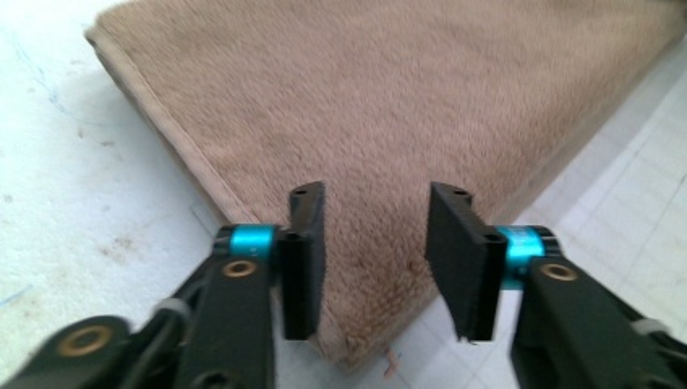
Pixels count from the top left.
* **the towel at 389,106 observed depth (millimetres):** 156
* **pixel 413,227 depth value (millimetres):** 106
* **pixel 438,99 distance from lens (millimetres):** 161
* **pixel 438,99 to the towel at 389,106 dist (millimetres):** 24
